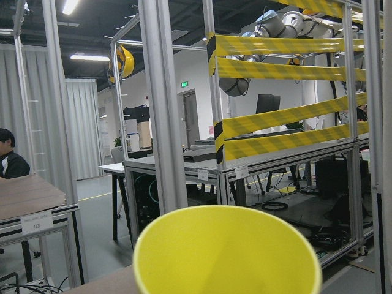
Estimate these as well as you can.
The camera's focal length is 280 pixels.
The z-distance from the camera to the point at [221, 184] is 47.0 inches.
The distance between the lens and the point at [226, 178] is 47.3 inches.
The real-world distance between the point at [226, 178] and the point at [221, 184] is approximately 1.4 inches.
